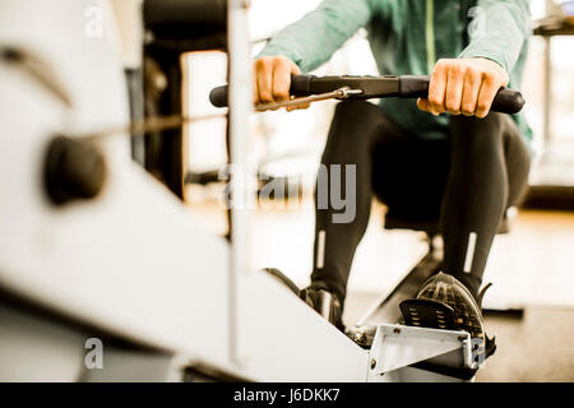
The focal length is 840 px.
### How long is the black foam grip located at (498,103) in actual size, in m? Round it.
0.2 m

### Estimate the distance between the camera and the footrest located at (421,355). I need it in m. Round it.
1.3 m

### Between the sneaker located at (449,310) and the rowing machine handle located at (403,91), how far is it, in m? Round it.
0.3 m

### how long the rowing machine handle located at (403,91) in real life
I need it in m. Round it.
0.5 m

